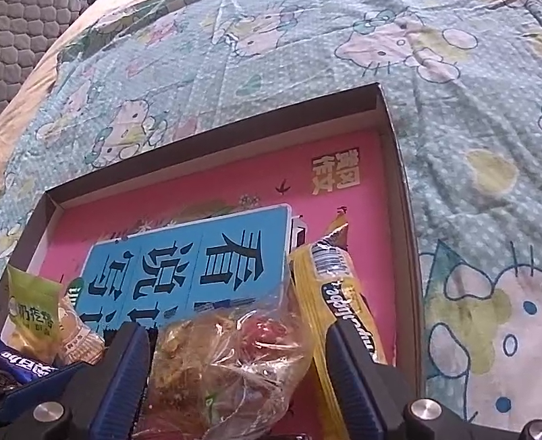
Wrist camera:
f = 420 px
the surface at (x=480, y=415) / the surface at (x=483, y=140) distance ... 0.151 metres.
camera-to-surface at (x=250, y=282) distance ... 0.219 metres.
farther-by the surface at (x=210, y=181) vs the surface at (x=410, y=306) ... 0.126 metres.
